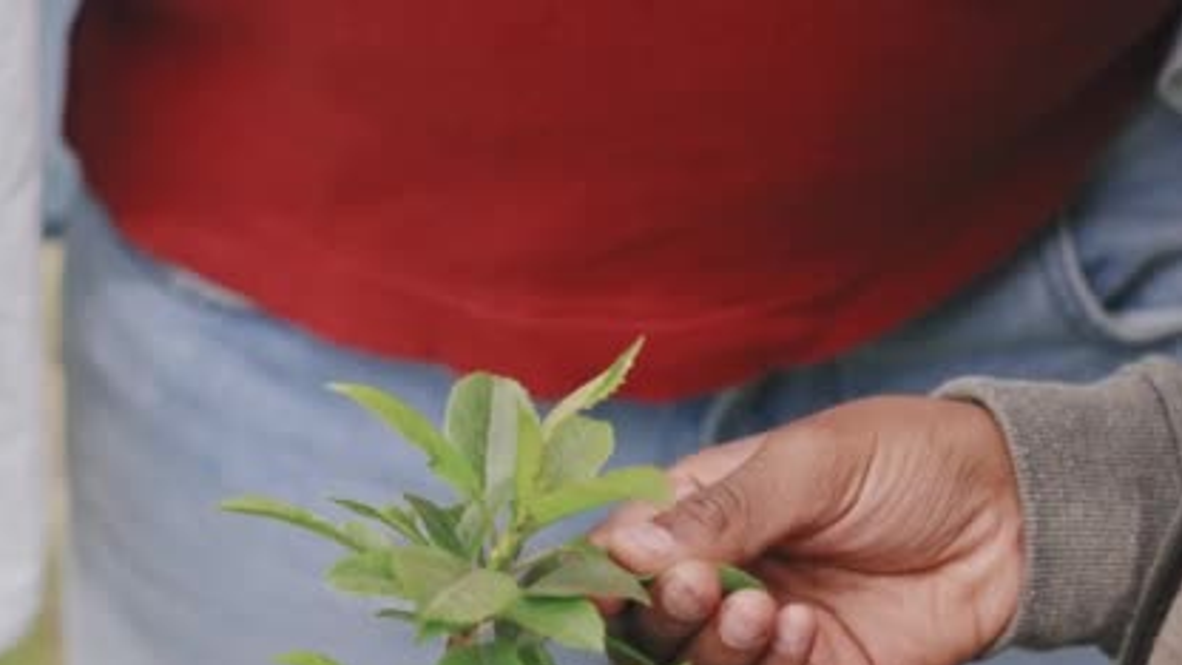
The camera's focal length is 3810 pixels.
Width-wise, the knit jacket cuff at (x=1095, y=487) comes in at 90mm.
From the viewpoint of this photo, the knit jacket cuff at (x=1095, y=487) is 1180mm away.
